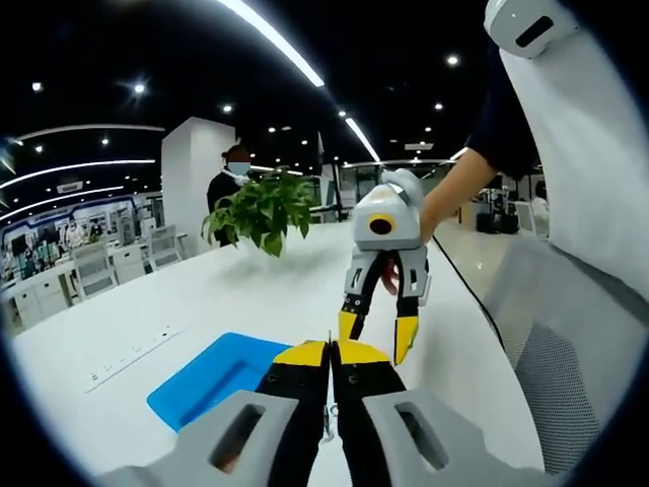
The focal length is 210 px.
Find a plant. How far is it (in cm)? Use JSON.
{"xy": [258, 213], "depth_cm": 61.2}
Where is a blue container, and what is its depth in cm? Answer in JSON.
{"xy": [235, 362], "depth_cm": 25.2}
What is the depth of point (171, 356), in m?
0.251
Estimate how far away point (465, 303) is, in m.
0.363
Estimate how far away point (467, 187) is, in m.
0.267
